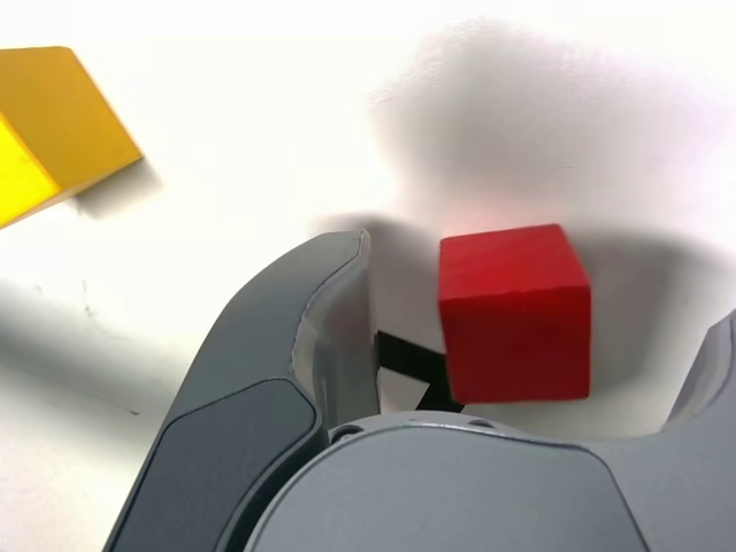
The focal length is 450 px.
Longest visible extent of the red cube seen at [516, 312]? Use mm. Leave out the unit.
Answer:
53
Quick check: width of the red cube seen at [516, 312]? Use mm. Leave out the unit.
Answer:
37
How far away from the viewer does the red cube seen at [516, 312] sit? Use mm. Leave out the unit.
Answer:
114
